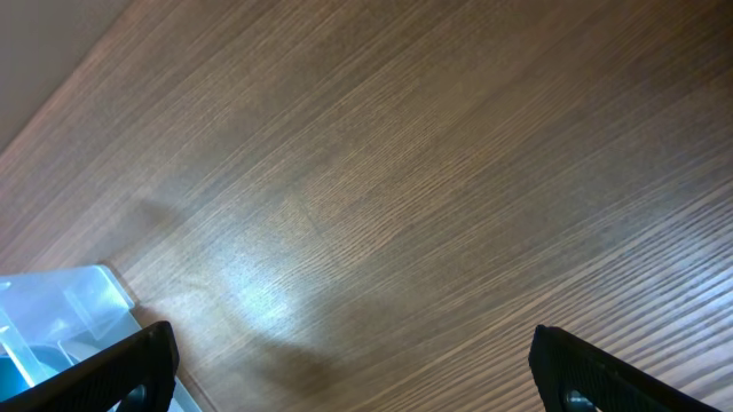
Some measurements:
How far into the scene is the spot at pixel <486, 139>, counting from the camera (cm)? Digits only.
33.8
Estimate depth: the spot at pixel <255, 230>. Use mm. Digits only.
399
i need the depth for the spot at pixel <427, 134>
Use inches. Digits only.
13.8
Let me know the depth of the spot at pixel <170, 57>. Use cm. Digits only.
41.2
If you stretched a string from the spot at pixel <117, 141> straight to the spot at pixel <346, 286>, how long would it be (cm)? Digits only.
32.2
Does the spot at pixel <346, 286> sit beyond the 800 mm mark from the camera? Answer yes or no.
No
